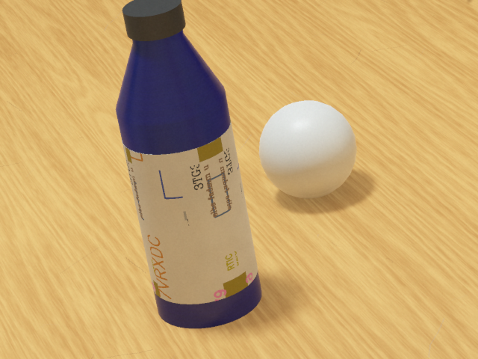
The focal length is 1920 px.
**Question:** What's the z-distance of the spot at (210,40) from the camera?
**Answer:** around 137.3 cm

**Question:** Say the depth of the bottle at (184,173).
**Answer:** around 96.7 cm

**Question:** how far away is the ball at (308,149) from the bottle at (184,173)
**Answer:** around 13.7 cm

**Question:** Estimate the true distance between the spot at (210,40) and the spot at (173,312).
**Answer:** around 40.2 cm

